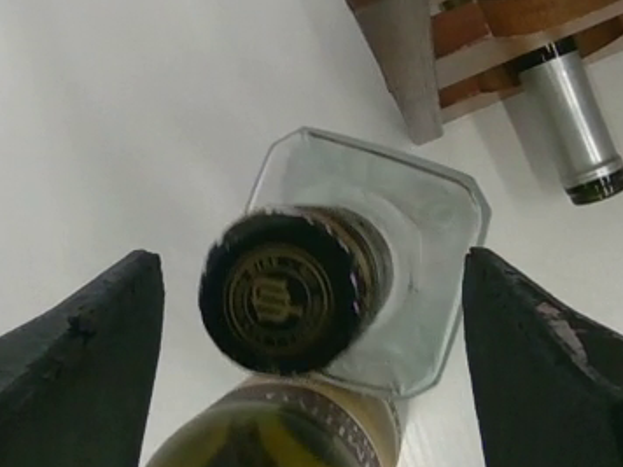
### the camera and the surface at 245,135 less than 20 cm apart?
no

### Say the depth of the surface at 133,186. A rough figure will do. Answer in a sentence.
The distance from the camera to the surface at 133,186 is 42 cm.

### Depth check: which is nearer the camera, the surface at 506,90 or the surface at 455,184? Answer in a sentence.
The surface at 506,90 and the surface at 455,184 differ in depth, and the closer of them is the surface at 455,184.

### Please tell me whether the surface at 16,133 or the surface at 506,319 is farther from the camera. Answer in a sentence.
Of the surface at 16,133 and the surface at 506,319, the more distant from the viewpoint is the surface at 16,133.

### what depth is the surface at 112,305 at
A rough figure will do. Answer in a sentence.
From the viewpoint of this photo, the surface at 112,305 is 11 cm away.

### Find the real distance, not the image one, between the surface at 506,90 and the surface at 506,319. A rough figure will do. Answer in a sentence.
The real-world distance between the surface at 506,90 and the surface at 506,319 is approximately 27 cm.

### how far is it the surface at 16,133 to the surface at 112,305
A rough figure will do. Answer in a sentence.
The distance of the surface at 16,133 from the surface at 112,305 is about 36 cm.

